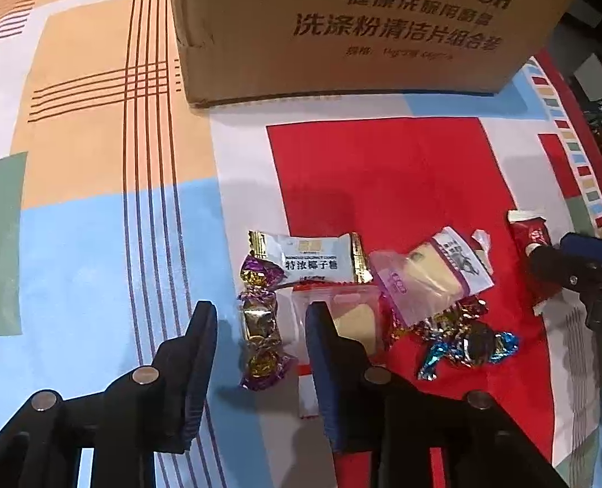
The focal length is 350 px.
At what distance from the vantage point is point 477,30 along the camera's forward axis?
148mm

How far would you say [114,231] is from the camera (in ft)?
0.487

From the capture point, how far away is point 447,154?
0.657 ft

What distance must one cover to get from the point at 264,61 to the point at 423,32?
8.6cm

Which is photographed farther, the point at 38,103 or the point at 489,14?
the point at 38,103

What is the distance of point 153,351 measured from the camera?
139 millimetres

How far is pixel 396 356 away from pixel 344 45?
0.506 feet

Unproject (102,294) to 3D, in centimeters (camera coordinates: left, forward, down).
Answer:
(9.1, 14.0, 2.5)

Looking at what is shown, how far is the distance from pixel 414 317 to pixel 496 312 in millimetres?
72

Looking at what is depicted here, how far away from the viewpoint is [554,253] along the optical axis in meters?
0.154

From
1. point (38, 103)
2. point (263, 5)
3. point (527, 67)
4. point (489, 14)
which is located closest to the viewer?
point (263, 5)

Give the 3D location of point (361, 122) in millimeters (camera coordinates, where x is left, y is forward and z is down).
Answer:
(-37, 193, -71)

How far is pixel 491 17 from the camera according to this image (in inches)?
5.43

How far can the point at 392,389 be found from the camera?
7.8cm

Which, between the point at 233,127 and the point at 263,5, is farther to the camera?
the point at 233,127

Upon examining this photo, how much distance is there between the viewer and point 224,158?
17.0 centimetres

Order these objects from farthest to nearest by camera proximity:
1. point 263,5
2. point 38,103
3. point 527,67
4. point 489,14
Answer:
point 527,67
point 38,103
point 489,14
point 263,5

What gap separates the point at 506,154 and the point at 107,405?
0.865 ft

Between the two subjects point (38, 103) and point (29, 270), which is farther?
point (38, 103)

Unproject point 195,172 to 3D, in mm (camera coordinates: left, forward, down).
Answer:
(53, 165, -36)

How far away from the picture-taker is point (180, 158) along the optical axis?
16.5 cm

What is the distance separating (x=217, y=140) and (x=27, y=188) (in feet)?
0.363

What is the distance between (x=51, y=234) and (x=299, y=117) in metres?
0.148
